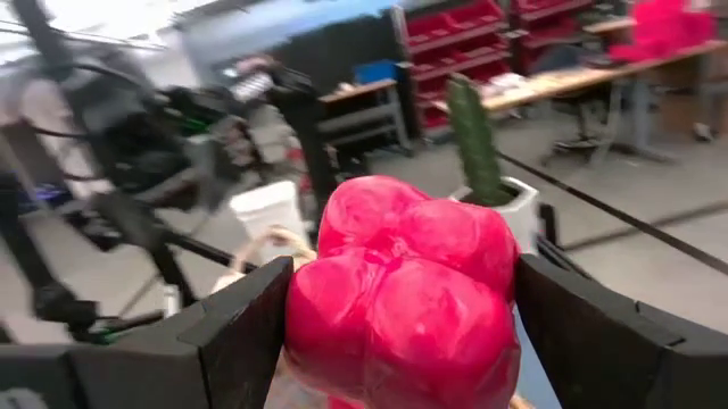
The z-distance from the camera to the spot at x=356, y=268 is 88 millimeters.
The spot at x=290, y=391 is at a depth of 447 millimeters.
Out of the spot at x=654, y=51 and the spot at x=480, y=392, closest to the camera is the spot at x=480, y=392.
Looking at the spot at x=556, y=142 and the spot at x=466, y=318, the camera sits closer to the spot at x=466, y=318.
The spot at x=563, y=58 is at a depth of 2998 millimeters.
